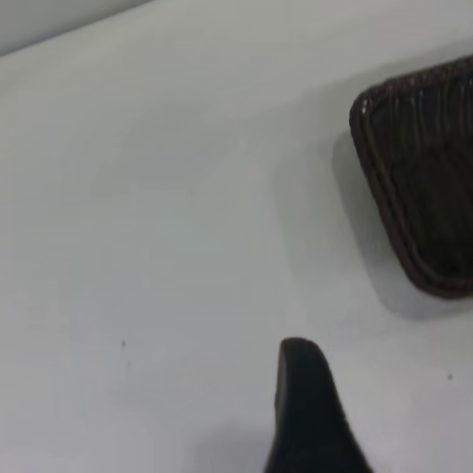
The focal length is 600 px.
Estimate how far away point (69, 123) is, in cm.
66.6
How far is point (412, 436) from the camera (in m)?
0.518
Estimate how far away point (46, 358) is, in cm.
59.6
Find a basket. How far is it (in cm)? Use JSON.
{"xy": [437, 188], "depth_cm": 56.2}
